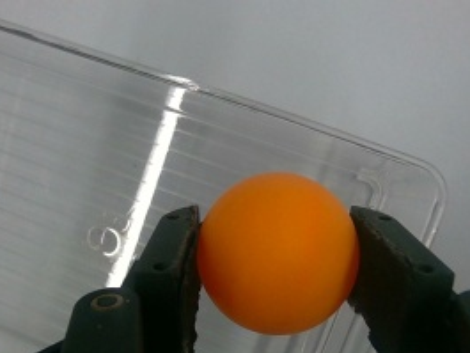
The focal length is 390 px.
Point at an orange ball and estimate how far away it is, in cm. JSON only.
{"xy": [279, 243], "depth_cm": 7.5}
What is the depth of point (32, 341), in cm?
22.9
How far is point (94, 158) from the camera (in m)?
0.212
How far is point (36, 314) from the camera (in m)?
0.226
